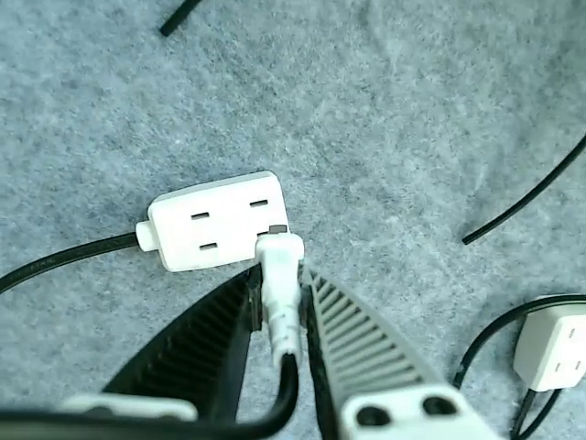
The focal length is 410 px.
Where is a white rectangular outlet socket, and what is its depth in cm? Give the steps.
Position in the image: (215, 222)
Opposite edges: (137, 240), (285, 209)
Span in the image = √((285 − 137)² + (240 − 209)²) = 151 px
Physical span ≈ 5.7 cm
Distance = focal length × physical span ÷ span in the image = 410 × 5.7 ÷ 151 = 15.5 cm
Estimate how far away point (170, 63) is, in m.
0.148
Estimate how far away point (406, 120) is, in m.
0.169
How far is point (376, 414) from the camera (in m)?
0.075
